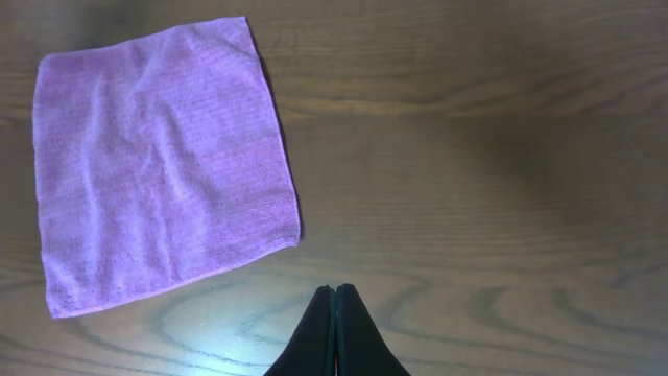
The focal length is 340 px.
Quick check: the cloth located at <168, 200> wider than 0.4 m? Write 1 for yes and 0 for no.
0
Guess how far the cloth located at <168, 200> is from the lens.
370 mm.
